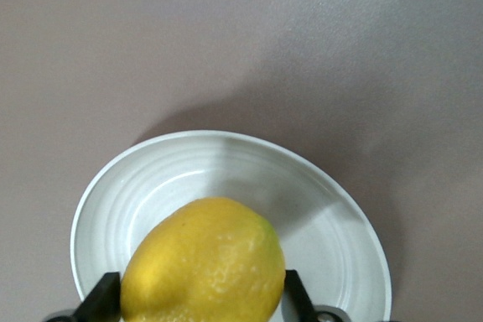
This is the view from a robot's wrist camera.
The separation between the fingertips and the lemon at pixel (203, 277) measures 5.0cm.
